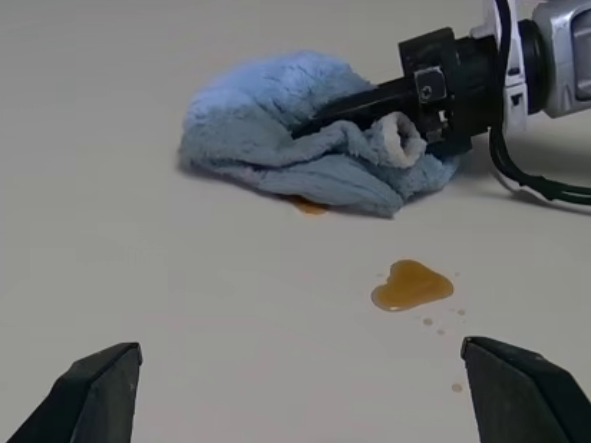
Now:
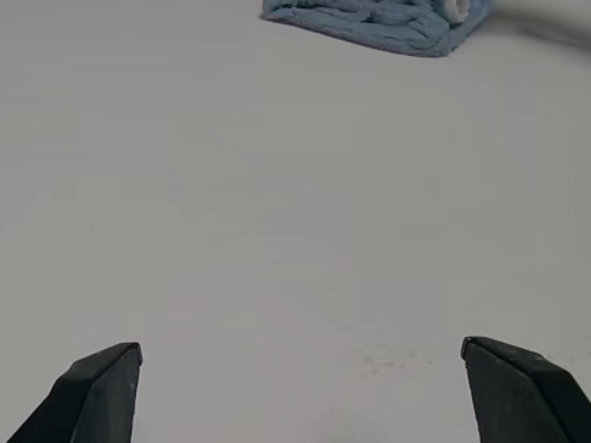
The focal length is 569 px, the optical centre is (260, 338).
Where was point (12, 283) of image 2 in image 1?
[83, 334]
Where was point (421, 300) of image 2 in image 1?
hidden
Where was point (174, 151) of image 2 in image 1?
[234, 207]
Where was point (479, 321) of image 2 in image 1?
hidden
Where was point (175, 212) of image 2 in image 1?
[235, 267]
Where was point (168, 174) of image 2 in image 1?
[229, 229]
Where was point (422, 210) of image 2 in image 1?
[477, 265]
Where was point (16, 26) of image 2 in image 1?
[90, 90]
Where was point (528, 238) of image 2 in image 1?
[587, 294]
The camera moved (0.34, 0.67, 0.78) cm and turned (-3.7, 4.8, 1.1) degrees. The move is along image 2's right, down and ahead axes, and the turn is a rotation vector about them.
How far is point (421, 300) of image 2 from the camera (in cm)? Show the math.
In image 1: hidden, so can't triangulate
Depth ≈ 23.8 cm
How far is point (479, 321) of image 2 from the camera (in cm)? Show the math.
In image 1: hidden, so can't triangulate
Depth ≈ 23.2 cm
